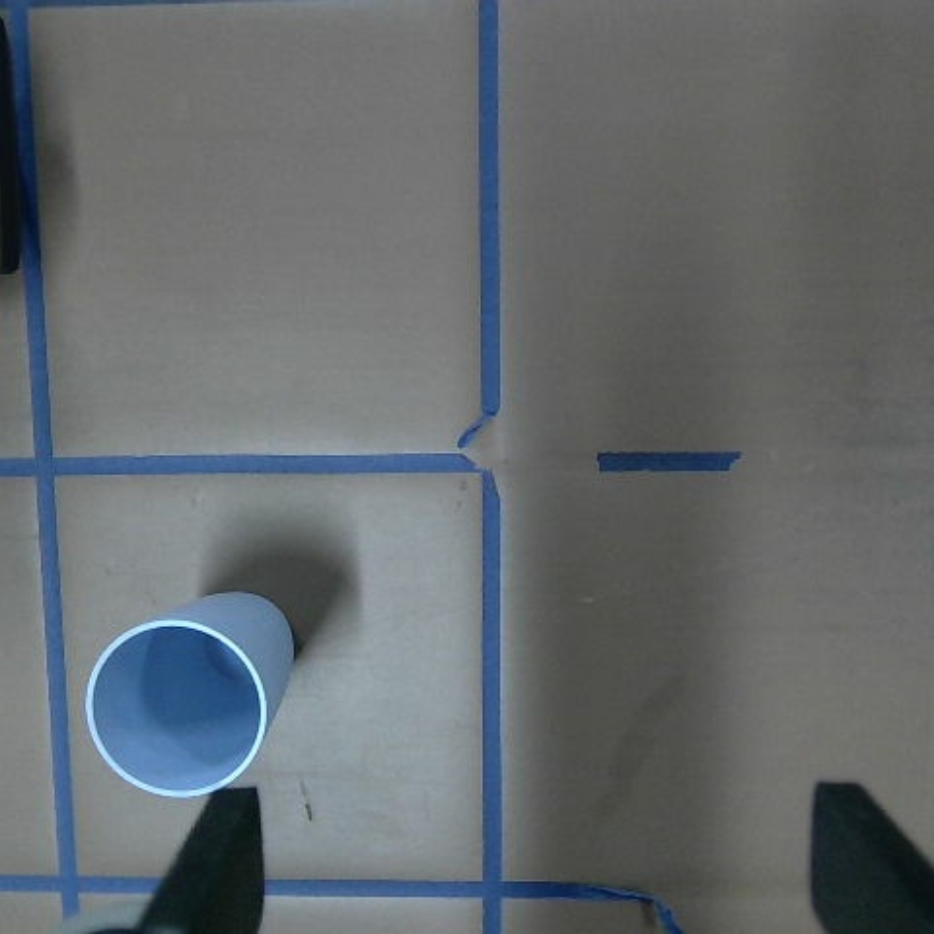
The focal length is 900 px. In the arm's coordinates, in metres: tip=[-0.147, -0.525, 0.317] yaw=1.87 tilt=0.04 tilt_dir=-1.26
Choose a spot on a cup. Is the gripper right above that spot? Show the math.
Cup: pixel (183, 691)
Where the gripper would land: (518, 514)
Offset right in the picture ≈ -0.173 m
Offset up in the picture ≈ -0.087 m
Picture right, in the arm's axes = (cos(yaw), sin(yaw)) = (cos(1.87), sin(1.87)) = (-0.295, 0.956)
Picture up, in the arm's axes = (-sin(yaw), cos(yaw)) = (-0.956, -0.295)
Move = offset right × picture right + offset up × picture up = -0.173 × (-0.295, 0.956) + (-0.087) × (-0.956, -0.295) = (0.134, -0.140) m
Goal = tip + move = (-0.147, -0.525) + (0.134, -0.140) = (-0.013, -0.665) m
Length of the move = √(0.134² + (-0.140)²) = 0.194 m
Lined up (within 0.02 m)? 0.194 ≥ 0.02, so no
